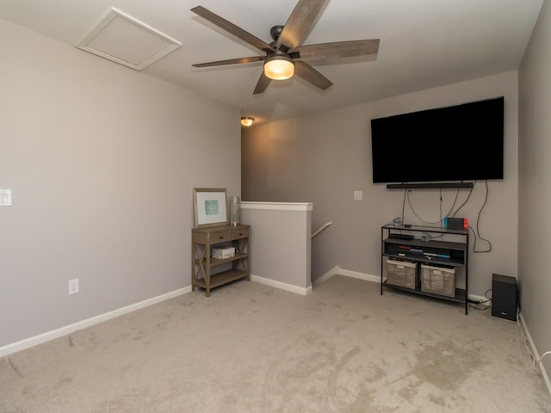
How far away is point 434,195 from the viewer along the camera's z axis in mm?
3158

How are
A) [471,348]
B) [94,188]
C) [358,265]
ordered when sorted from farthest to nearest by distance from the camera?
[358,265], [94,188], [471,348]

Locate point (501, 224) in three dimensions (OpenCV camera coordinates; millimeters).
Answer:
(2402, 188, 2799)

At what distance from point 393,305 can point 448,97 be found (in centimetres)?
242

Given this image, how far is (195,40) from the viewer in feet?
7.10

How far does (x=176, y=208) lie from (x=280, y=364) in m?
2.03

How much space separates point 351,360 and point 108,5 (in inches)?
117

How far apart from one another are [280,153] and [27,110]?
3266mm

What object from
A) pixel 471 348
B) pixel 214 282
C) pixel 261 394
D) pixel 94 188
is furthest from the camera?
pixel 214 282

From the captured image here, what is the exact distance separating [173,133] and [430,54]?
2706 millimetres

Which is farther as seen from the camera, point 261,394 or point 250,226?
point 250,226

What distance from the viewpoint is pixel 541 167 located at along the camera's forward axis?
71.6 inches

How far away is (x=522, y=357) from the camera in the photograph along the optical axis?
1878 millimetres

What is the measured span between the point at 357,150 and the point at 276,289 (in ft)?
7.23

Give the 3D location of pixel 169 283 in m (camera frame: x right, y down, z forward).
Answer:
(-1.21, 0.88, 3.00)

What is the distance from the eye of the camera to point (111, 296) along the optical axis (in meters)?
2.52

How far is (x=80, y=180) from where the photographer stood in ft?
7.61

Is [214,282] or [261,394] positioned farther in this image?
[214,282]

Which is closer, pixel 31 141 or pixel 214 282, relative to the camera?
pixel 31 141

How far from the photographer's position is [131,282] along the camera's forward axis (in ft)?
8.75

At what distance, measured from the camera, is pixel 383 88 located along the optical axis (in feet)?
10.2

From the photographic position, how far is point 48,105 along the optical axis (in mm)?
2127

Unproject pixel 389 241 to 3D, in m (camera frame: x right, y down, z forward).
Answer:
(1.32, 0.40, 3.04)
